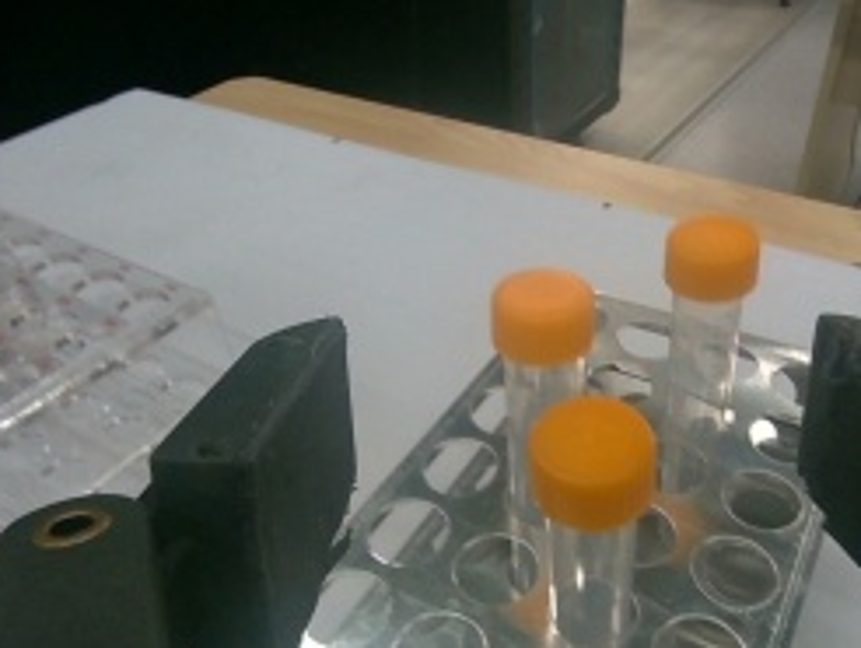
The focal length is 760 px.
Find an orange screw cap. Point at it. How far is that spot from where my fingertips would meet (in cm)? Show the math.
Where the fingertips would meet: at (584, 422), depth ≈ 11.2 cm
Orange screw cap: at (712, 246), depth ≈ 16.8 cm
Ahead = object depth - fingertip depth = 16.8 - 11.2 = 5.6 cm
Right of the fingertips ≈ 3.3 cm
Down from the fingertips ≈ -3.5 cm
Straight-line distance = sqrt(ahead^2 + right^2 + down^2) = sqrt(5.6^2 + 3.3^2 + (-3.5)^2) = 7.4 cm
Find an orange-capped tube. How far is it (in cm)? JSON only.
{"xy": [593, 453], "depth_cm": 12.0}
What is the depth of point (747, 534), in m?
0.175
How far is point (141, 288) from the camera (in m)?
0.261
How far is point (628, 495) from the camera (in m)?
0.119
